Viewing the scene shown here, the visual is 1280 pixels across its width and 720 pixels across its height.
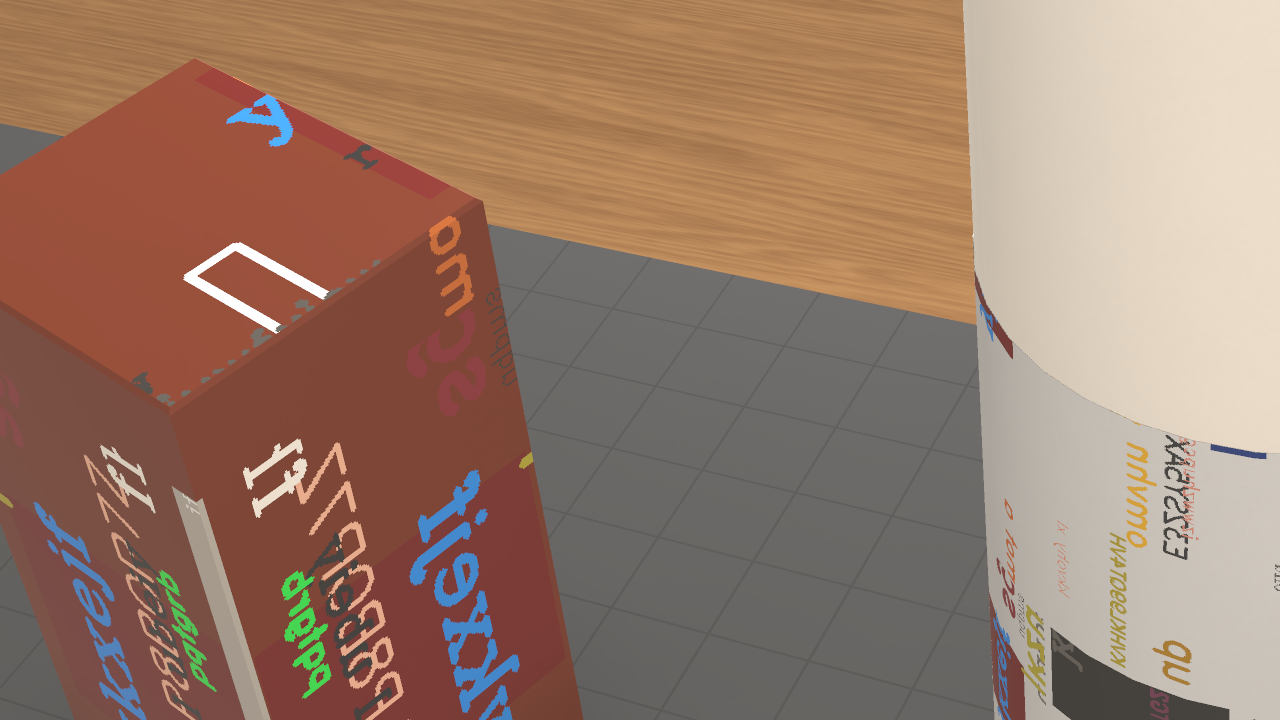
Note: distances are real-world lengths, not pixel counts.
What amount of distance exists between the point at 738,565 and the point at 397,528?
11.9 centimetres

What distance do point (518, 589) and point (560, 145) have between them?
4.418ft

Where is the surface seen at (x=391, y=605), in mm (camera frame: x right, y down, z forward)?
(-42, 41, 436)

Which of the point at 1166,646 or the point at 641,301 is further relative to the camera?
the point at 641,301

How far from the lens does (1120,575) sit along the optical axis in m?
0.34

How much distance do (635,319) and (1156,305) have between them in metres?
0.30

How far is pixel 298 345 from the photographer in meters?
0.40

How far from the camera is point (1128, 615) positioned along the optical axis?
0.34 metres

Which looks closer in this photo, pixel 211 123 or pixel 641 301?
pixel 211 123

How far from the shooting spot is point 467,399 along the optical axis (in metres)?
0.43

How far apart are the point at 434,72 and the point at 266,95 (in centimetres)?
145.2

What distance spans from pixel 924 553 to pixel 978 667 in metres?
0.03

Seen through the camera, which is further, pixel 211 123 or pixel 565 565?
pixel 565 565

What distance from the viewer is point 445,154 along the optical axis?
1802 millimetres

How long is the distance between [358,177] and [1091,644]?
14.5cm

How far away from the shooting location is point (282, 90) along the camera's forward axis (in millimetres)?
1890

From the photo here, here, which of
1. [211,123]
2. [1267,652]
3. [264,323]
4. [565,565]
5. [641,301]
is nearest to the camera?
[1267,652]

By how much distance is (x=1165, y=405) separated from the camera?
316 millimetres

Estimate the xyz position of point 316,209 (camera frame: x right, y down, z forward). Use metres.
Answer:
(-0.052, -0.024, 0.416)

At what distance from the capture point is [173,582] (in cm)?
41.8

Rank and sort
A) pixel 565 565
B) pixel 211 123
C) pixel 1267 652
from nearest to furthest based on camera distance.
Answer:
pixel 1267 652
pixel 211 123
pixel 565 565

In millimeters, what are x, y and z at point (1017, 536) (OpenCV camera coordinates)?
(52, 24, 358)

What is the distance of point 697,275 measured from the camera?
608 millimetres
